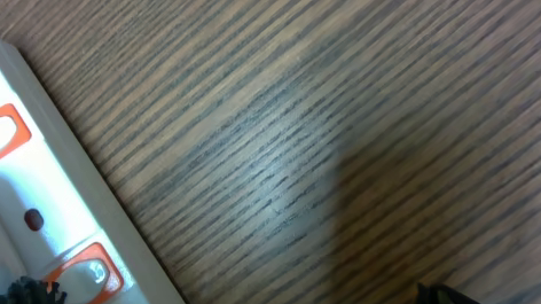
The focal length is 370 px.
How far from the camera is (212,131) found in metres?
0.122

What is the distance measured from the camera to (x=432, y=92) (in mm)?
112

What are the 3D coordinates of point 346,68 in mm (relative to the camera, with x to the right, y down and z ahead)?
(23, -25, 116)

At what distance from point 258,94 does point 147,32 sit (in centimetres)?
4.7

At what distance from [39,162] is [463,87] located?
0.417 ft

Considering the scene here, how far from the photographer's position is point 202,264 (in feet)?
0.388

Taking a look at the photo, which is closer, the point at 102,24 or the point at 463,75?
the point at 463,75

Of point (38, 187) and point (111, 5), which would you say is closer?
point (38, 187)

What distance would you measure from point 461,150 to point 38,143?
12.6 cm

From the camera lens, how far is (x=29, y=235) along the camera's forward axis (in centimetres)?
10.1

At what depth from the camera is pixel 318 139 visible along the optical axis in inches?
4.57

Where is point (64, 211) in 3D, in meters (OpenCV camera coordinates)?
(-0.061, 0.018, 0.105)

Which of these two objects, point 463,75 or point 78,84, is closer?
point 463,75

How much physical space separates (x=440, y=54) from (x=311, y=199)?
0.056 meters

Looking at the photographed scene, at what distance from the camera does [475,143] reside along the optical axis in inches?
4.26

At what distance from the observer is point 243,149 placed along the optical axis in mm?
119

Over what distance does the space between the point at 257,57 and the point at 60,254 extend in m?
0.084

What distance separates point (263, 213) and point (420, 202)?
46mm

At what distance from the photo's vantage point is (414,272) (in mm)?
108

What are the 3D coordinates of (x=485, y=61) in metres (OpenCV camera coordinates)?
(0.061, -0.026, 0.110)

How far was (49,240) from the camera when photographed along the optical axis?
0.102 m
